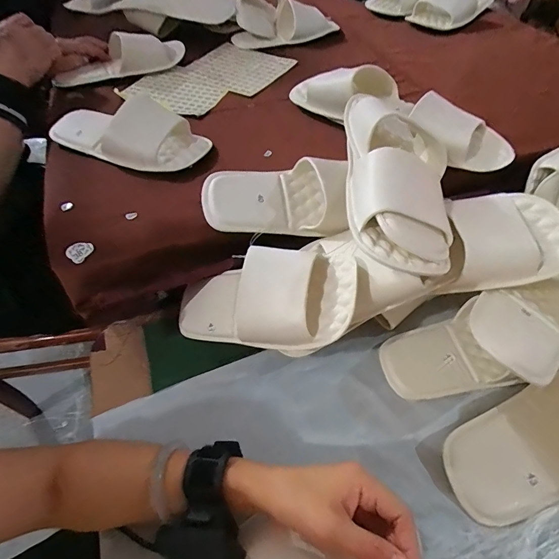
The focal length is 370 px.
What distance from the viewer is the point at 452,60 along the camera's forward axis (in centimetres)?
70.5

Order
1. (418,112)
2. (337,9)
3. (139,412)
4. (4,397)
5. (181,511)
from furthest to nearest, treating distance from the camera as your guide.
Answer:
1. (4,397)
2. (337,9)
3. (418,112)
4. (139,412)
5. (181,511)

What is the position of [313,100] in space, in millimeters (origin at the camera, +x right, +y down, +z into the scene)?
(51, -269, 555)

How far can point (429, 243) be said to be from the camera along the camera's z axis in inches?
13.09

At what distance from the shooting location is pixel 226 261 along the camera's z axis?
438 millimetres

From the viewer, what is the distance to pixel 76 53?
652mm

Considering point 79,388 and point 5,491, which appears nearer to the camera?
point 5,491

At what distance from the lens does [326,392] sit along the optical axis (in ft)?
1.376

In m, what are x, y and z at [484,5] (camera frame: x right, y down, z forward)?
(0.466, -0.622, 0.837)

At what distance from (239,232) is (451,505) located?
1.135 ft

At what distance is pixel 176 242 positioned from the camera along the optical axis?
0.429 meters

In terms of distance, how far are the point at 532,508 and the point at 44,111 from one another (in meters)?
0.810

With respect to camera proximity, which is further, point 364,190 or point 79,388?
point 79,388

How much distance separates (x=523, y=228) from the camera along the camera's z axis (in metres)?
0.384

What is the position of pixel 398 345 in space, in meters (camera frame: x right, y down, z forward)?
(0.141, 0.079, 0.435)

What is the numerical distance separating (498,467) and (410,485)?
8.5 cm

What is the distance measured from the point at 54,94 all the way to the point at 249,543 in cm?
69.4

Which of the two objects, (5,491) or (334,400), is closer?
(5,491)

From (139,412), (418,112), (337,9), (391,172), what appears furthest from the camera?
(337,9)

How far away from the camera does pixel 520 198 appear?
1.375 feet

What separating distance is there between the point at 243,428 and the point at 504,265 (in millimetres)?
330

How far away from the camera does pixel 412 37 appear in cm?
75.8

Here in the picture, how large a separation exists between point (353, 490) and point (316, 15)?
2.563 ft
